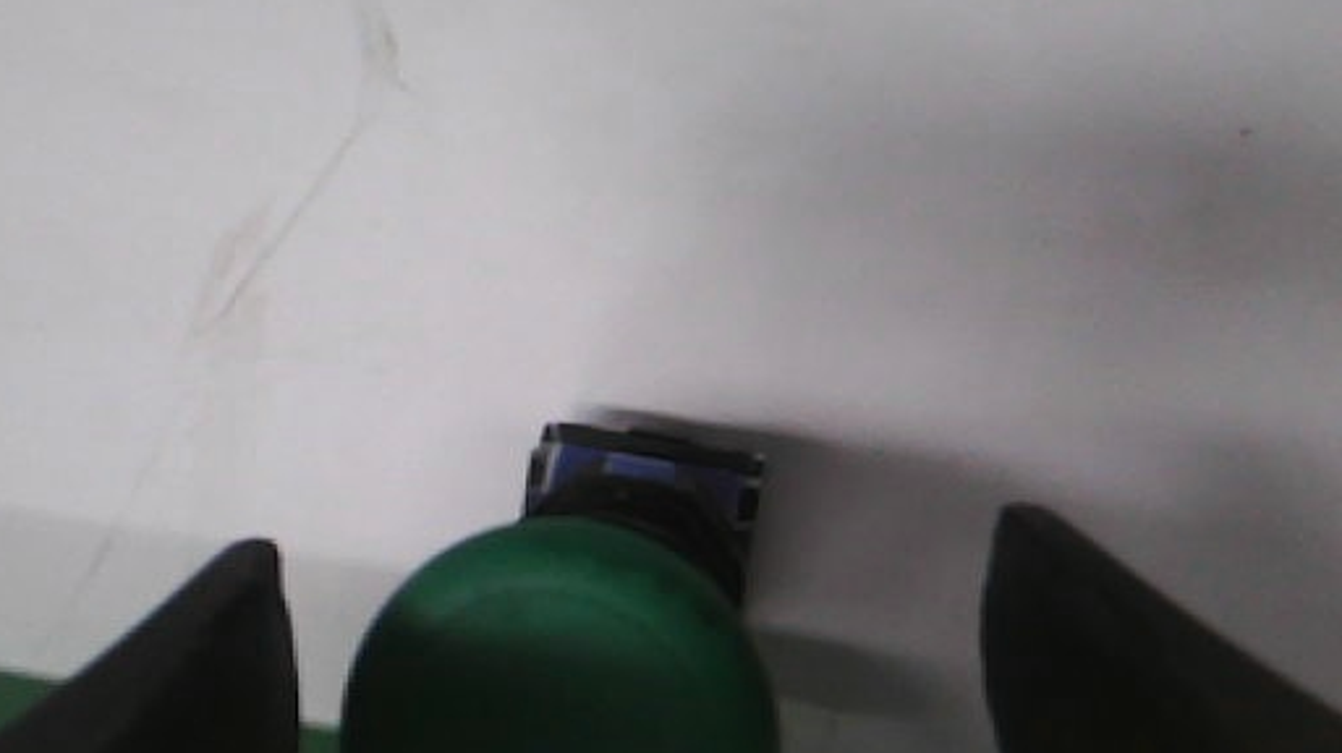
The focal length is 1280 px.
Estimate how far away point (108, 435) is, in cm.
19.9
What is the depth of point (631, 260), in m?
0.191
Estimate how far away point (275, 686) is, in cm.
10.7
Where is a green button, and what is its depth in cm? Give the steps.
Location: (561, 720)
Endpoints: (344, 722), (775, 722)
Span in pixels = 775 - 344 = 431 px
Real span ~ 3.9 cm
Distance = focal length * real span / span in pixels = 1280 * 3.9 / 431 = 11.6 cm
